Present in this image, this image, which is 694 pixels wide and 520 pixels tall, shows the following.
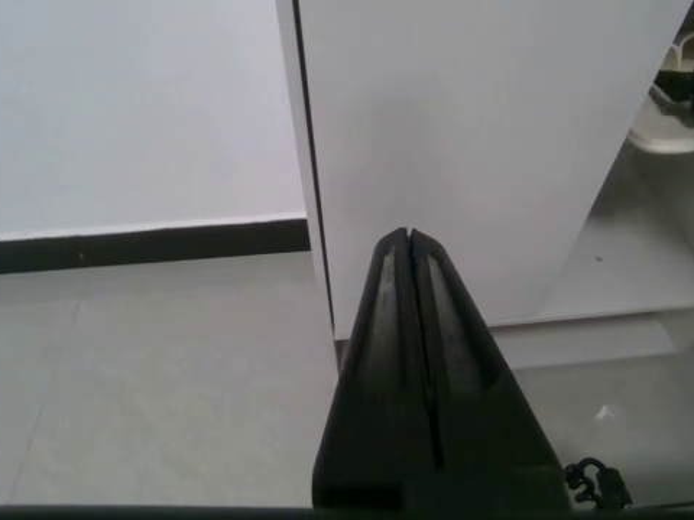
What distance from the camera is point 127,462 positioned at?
551mm

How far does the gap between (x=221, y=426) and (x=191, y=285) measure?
0.718 feet

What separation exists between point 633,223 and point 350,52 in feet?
1.599

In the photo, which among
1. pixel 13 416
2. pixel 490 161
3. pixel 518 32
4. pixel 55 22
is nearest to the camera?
pixel 518 32

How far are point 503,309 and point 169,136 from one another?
439 millimetres

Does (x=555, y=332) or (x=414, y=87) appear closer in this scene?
(x=414, y=87)

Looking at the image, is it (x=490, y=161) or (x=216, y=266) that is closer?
(x=490, y=161)

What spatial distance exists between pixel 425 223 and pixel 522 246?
99 millimetres

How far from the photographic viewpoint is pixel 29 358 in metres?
0.636

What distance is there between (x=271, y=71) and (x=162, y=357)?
39.0 centimetres

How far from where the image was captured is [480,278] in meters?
0.435

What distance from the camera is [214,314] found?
66.6 cm

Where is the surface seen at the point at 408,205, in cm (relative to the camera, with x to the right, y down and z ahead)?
(4.6, -4.1, 35.6)

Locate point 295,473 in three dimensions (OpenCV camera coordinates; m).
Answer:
(-0.060, 0.247, 0.539)

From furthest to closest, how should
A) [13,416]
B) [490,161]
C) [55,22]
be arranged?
[13,416] → [55,22] → [490,161]

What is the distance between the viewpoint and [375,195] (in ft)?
1.131

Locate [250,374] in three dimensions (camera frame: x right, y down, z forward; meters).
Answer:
(-0.125, 0.150, 0.614)

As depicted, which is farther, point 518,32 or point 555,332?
point 555,332

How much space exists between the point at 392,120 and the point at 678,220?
47.6 cm

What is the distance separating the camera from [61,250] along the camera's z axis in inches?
26.98

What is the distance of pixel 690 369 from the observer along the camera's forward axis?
60.6 cm

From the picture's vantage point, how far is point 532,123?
310 mm

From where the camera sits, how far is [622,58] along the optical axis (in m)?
0.279
